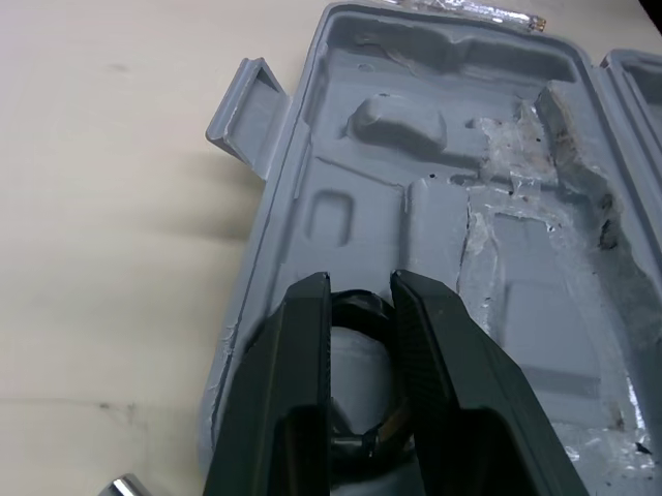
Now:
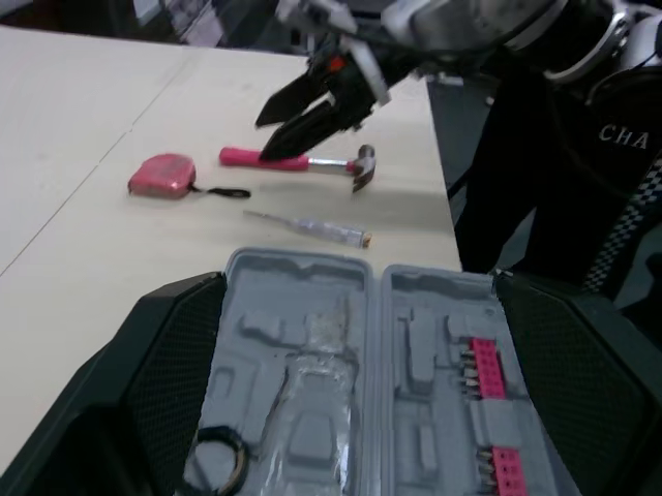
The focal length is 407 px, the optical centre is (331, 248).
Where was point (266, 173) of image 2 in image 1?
out of view
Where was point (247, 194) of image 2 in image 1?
out of view
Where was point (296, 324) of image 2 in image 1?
[457, 131]
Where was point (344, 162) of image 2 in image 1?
out of view
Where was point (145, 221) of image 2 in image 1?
out of view
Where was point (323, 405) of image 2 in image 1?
[547, 271]
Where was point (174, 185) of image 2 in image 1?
out of view
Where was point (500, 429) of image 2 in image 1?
out of view
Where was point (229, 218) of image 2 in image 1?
out of view
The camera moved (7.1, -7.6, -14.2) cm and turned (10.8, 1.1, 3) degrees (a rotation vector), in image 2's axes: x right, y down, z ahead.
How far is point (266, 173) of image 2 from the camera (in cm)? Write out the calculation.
In image 1: out of view, so can't triangulate
Depth: about 45.9 cm
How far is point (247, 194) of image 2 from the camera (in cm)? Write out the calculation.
In image 1: out of view, so can't triangulate
Depth: about 42.6 cm
